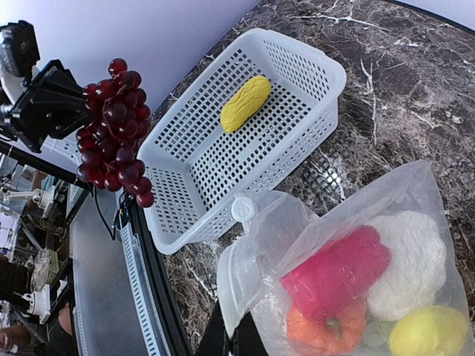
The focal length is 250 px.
Would the left-right distance between the lumpy yellow fruit near (x=251, y=96) and the orange pumpkin start shrinking if the lumpy yellow fruit near (x=251, y=96) rolled toward the left of the picture?

no

If you widened the canvas to add room next to the lumpy yellow fruit near (x=251, y=96) on the side away from the orange pumpkin, which edge would you extend, right or left?

left

Consider two claims. First: the lumpy yellow fruit near (x=251, y=96) is farther from the lens than the orange pumpkin. Second: the orange pumpkin is farther from the lens than the lumpy yellow fruit near (x=251, y=96). Which one is wrong, the first claim or the second claim?

the second claim

If the robot collected items in top-down order as shown in the photo, which of the lumpy yellow fruit near (x=251, y=96) or the orange pumpkin would be collected earlier?

the lumpy yellow fruit

Would pulling the bag near (x=367, y=283) to the right bring it closer to the centre of the photo?

no

Does reaching the lumpy yellow fruit near (x=251, y=96) with the camera take a longer move than reaching the orange pumpkin?

yes

